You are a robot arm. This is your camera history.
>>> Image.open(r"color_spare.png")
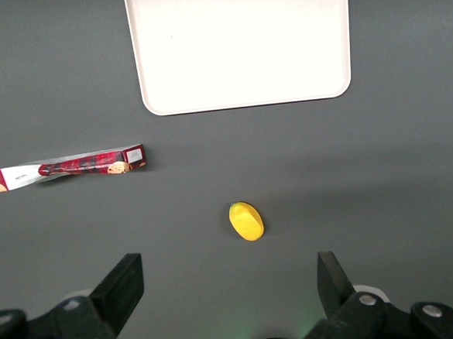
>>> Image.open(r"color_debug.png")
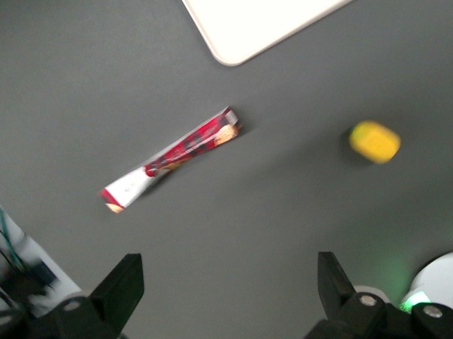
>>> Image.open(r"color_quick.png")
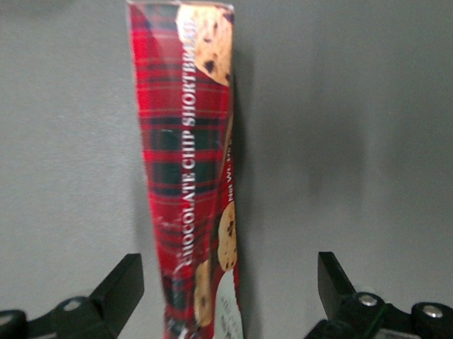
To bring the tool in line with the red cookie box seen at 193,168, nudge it left.
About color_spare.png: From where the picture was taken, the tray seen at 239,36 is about 52.7 cm away.
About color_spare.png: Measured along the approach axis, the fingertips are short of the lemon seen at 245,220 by 38.2 cm.
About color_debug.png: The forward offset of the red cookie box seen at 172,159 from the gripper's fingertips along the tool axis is 29.6 cm.
